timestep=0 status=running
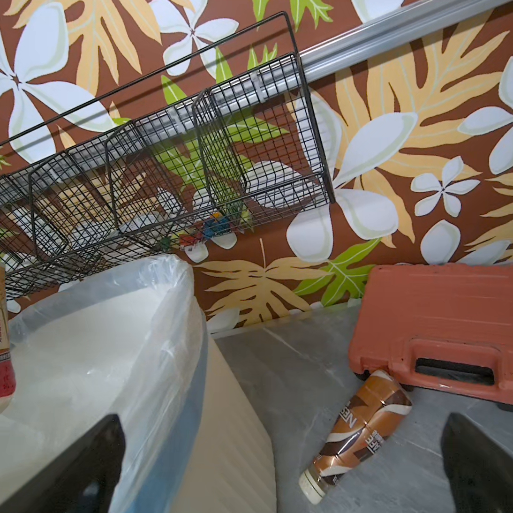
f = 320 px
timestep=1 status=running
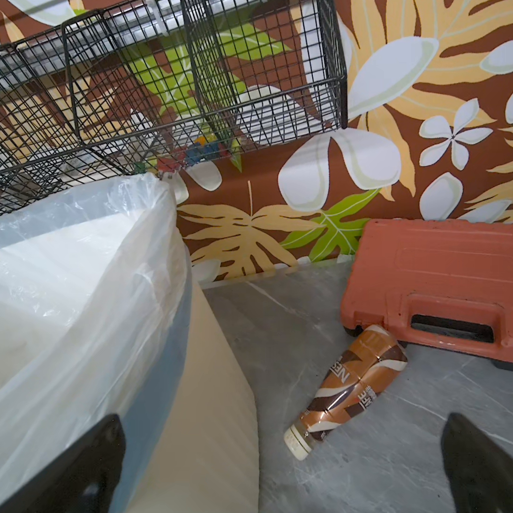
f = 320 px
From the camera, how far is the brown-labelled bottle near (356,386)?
Looks like 345 millimeters.
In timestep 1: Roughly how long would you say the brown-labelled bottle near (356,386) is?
It's 164 millimeters long.
